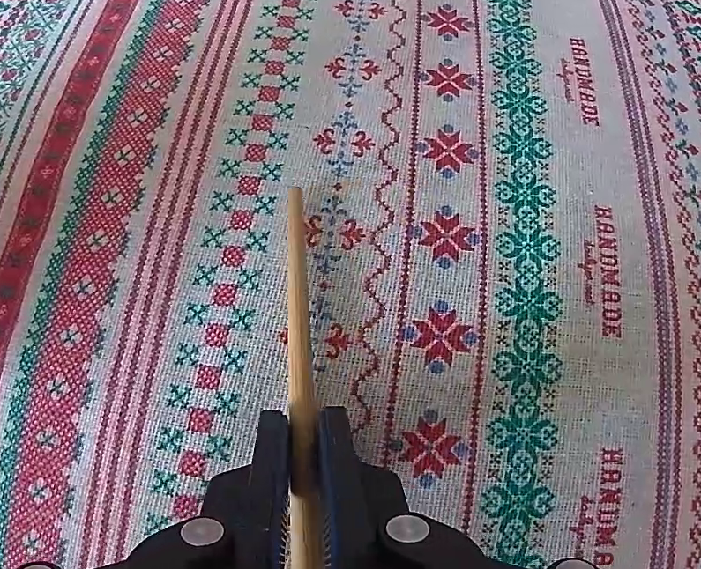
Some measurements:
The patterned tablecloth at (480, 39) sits seventeen centimetres from the camera.
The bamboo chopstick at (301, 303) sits thirteen centimetres from the camera.
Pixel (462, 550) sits seven centimetres from the camera.
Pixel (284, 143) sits sixteen centimetres from the camera.
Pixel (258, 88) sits sixteen centimetres from the camera.
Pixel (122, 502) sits twelve centimetres from the camera.
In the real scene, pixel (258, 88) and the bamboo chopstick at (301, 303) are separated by eight centimetres, point to point.
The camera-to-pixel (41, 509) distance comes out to twelve centimetres.
